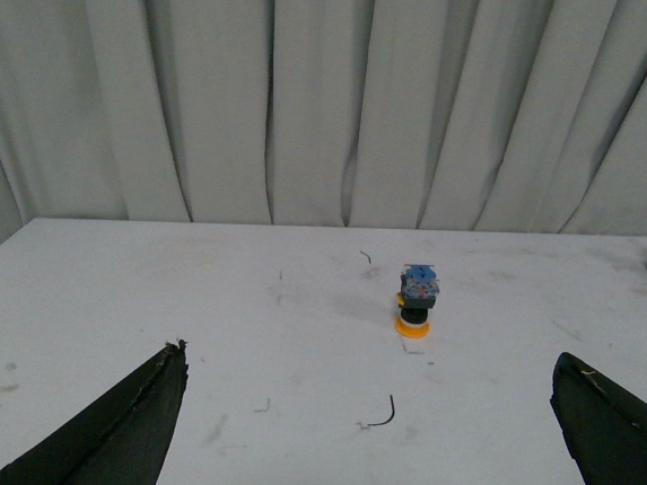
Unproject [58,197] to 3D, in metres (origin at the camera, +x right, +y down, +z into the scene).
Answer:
(-0.399, -0.067, 0.673)

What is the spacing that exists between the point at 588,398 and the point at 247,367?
0.39 meters

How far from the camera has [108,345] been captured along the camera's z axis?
18.22 inches

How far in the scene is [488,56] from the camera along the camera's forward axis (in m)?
0.55

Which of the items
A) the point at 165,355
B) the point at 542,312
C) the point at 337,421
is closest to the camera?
the point at 165,355

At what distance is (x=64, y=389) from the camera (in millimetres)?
410

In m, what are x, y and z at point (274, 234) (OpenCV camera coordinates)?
(-0.073, -0.013, 0.677)

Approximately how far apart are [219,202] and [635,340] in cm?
56.1

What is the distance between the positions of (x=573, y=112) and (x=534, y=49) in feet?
0.31

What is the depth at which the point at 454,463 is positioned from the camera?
35.8 cm

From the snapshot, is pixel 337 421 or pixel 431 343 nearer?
pixel 337 421

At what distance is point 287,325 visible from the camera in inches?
19.66

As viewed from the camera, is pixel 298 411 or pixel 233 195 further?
pixel 233 195

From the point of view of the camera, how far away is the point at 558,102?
56.4cm

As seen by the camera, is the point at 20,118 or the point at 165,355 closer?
the point at 165,355

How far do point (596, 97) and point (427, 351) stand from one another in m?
0.40

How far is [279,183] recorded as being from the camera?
65.3 centimetres

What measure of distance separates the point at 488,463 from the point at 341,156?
0.41m

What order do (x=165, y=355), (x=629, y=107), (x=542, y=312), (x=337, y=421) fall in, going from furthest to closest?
(x=629, y=107)
(x=542, y=312)
(x=337, y=421)
(x=165, y=355)

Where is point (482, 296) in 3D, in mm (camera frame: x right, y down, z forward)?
(199, 67, 561)

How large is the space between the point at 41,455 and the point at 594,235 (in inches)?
31.48

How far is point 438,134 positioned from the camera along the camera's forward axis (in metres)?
0.61

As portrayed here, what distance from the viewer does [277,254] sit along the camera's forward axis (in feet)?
2.06
